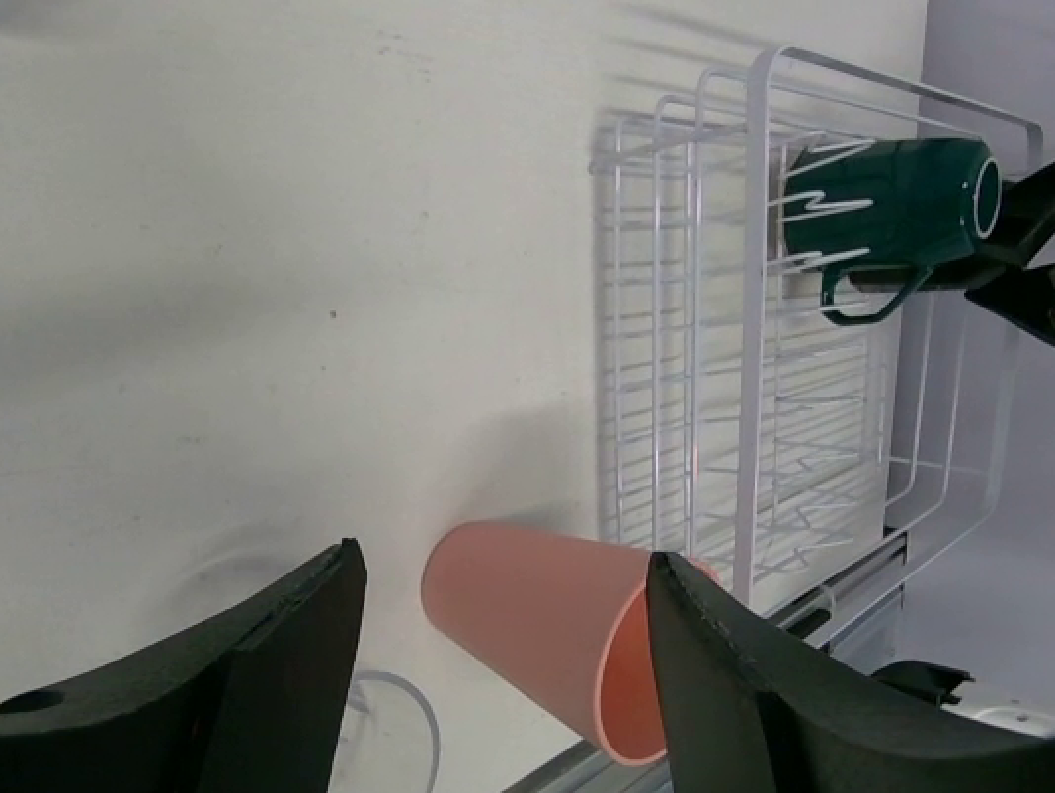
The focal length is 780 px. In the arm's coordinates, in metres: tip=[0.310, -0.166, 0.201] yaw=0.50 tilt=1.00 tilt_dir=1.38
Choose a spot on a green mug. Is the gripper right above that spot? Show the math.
Green mug: at (895, 204)
Where the gripper would land: (155, 452)
Gap right in the picture ≈ 0.401 m
Gap up in the picture ≈ 0.125 m
Picture right, in the arm's axes = (cos(yaw), sin(yaw)) = (cos(0.50), sin(0.50)) = (0.878, 0.479)
Picture up, in the arm's axes = (-sin(yaw), cos(yaw)) = (-0.479, 0.878)
Move = gap right × picture right + gap up × picture up = 0.401 × (0.878, 0.479) + 0.125 × (-0.479, 0.878) = (0.292, 0.302) m
Target = tip + move = (0.310, -0.166) + (0.292, 0.302) = (0.602, 0.136) m
Length of the move = √(0.292² + 0.302²) = 0.420 m
Lined up (within 0.02 m)? 0.420 ≥ 0.02, so no
